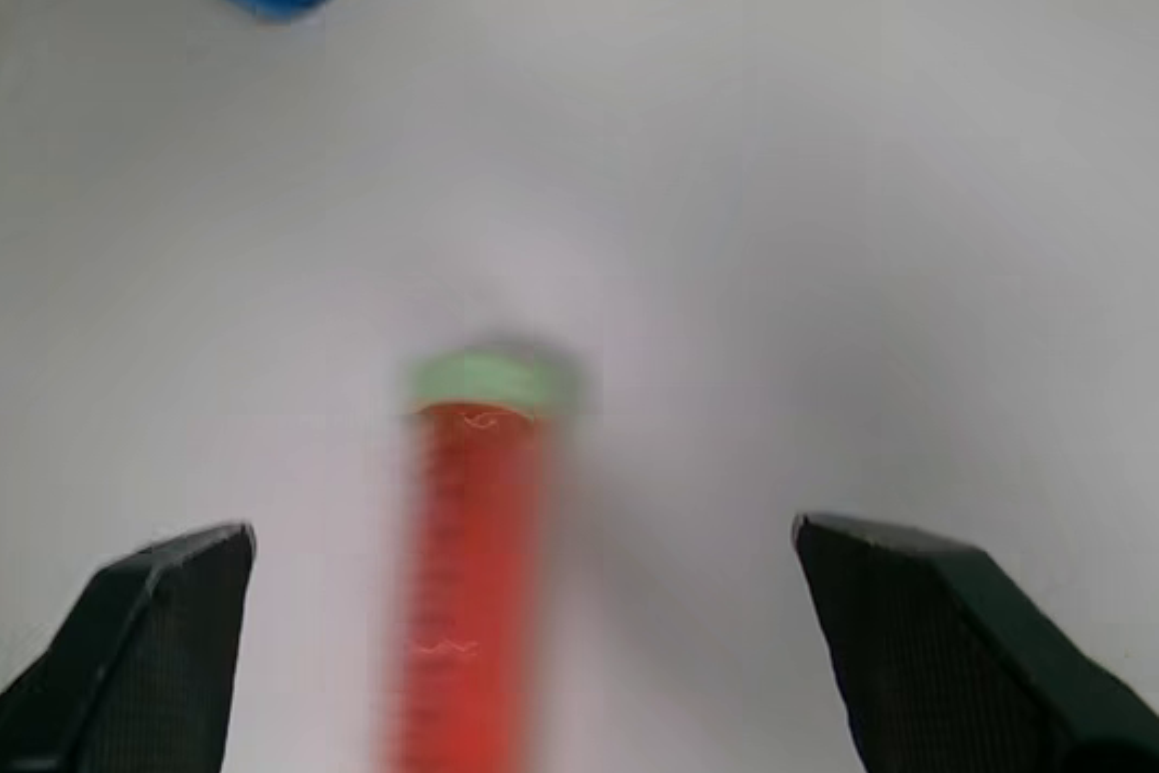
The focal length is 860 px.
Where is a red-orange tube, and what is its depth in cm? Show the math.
Pixel: (474, 613)
Edge pixels: (410, 614), (533, 624)
Span in the image = √((533 - 410)² + (624 - 614)²) = 123 px
Real span ≈ 2.7 cm
Distance from the camera = focal length · real span / span in the image = 860 · 2.7 / 123 = 18.9 cm
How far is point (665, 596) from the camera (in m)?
0.186
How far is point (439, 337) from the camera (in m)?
0.205
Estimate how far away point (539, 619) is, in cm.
18.8
